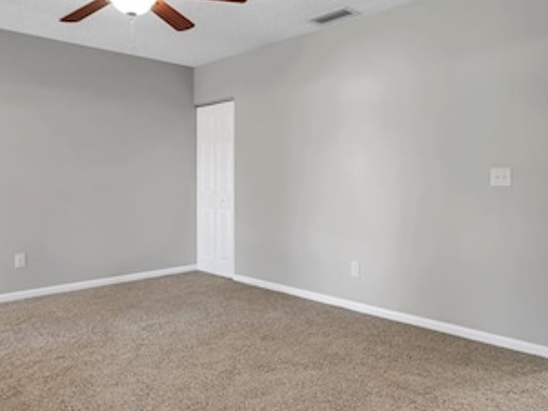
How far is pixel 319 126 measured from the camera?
15.3 feet

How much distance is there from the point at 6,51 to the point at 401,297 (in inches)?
163

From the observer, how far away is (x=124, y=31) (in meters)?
4.63

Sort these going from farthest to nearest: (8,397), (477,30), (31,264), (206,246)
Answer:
(206,246) > (31,264) > (477,30) > (8,397)

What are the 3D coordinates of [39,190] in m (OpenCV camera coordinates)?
(-2.27, -0.16, 4.86)

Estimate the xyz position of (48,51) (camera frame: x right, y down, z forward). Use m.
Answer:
(-2.21, -1.51, 4.87)

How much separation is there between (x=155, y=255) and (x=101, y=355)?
2.57 meters

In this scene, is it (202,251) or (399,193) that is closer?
(399,193)

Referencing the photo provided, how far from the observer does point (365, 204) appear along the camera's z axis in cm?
431

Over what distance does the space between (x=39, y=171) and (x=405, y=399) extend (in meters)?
3.90

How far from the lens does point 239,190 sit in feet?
18.2

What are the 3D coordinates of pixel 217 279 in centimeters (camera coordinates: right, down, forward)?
(-63, 81, 568)

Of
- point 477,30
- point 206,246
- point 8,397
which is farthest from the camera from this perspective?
point 206,246

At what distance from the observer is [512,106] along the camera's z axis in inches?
133

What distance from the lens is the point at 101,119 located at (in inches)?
208

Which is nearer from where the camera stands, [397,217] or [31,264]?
[397,217]

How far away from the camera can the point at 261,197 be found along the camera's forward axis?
5.29m

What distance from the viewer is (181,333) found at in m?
3.73

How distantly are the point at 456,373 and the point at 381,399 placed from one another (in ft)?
2.00

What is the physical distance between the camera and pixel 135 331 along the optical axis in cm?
377

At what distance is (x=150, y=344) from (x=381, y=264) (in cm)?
192

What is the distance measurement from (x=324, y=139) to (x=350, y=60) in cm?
73

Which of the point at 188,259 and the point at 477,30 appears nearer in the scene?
the point at 477,30
